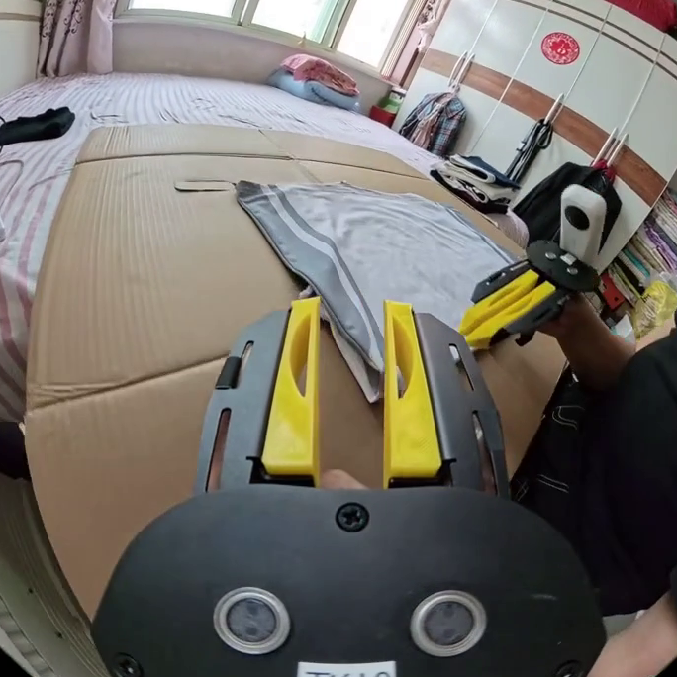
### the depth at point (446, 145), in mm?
2212

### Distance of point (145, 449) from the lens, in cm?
19.3

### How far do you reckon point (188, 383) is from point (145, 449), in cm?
7.4

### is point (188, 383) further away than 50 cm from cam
no

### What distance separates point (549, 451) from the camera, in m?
0.310

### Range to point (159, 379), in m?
0.233

